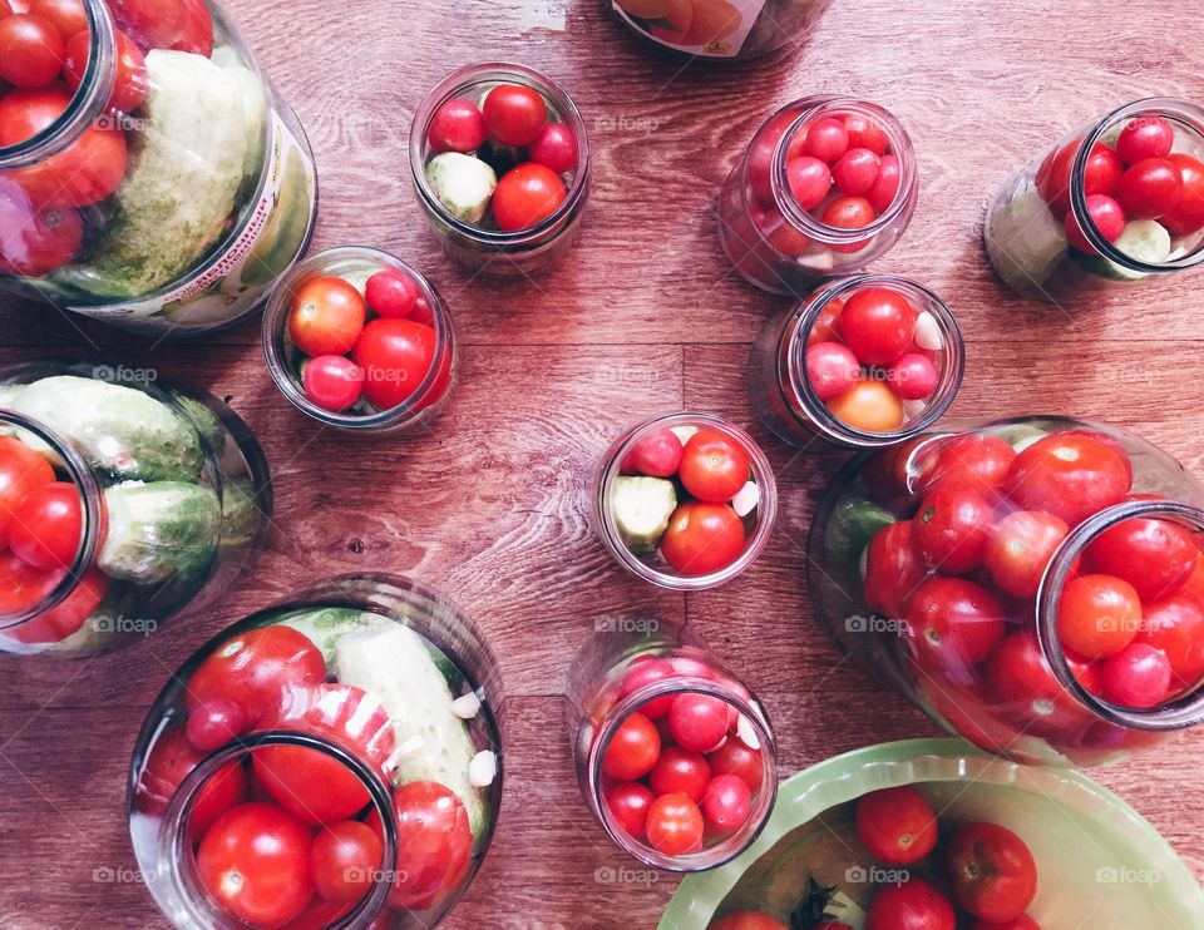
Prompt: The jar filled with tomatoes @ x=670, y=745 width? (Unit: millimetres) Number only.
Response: 89

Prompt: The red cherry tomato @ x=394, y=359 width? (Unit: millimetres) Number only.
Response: 36

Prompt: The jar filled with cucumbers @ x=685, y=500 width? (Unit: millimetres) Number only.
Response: 84

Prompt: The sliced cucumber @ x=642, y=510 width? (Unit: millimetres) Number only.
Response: 35

